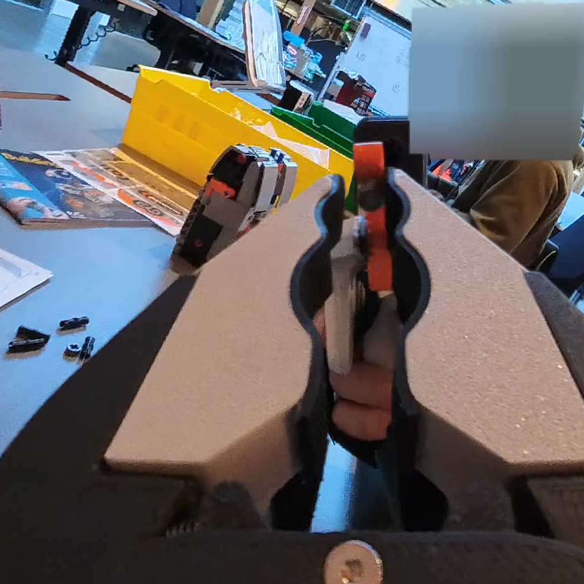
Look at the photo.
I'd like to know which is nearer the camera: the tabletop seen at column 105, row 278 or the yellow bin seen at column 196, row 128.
tabletop
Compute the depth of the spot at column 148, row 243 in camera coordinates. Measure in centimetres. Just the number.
46.7
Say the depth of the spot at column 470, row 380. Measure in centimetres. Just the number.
7.4
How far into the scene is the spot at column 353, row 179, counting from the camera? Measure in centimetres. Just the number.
14.3
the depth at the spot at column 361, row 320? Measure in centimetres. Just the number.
23.1
